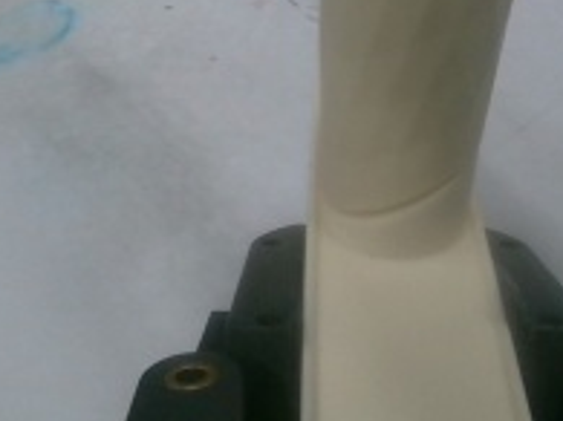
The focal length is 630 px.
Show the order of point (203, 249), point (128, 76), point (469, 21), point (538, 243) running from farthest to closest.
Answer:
1. point (128, 76)
2. point (203, 249)
3. point (538, 243)
4. point (469, 21)

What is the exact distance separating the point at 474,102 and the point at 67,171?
0.213m

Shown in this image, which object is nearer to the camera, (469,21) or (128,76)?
(469,21)

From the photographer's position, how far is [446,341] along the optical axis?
0.081 meters

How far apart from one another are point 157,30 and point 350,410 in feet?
0.854

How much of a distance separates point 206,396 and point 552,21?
0.231 meters

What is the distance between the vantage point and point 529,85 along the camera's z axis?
0.754 ft

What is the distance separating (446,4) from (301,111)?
18.0 cm

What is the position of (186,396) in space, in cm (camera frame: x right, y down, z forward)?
(-1.0, 2.0, 6.8)

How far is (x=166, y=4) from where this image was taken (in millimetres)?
312

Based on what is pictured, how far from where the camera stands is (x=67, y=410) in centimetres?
20.3

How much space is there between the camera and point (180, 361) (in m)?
0.074

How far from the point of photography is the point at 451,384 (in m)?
0.076

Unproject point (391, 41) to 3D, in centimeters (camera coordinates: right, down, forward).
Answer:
(1.3, -2.0, 7.6)

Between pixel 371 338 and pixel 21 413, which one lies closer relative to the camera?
pixel 371 338

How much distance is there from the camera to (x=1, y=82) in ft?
1.020

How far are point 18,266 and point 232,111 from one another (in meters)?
0.101

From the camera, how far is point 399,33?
0.075 m

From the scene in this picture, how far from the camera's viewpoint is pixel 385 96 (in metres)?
0.081

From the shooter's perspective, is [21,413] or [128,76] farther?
[128,76]

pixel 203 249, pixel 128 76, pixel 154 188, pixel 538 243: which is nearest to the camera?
pixel 538 243

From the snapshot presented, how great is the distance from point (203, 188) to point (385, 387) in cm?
17.2

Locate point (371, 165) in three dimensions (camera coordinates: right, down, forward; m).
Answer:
(0.013, -0.006, 0.090)
